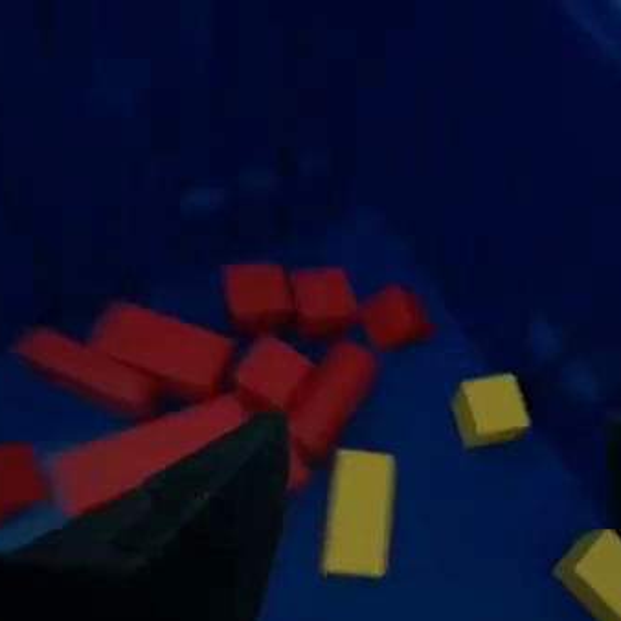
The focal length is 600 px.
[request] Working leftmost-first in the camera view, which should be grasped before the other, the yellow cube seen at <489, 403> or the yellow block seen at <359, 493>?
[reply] The yellow block
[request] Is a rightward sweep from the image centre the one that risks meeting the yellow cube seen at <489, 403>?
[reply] Yes
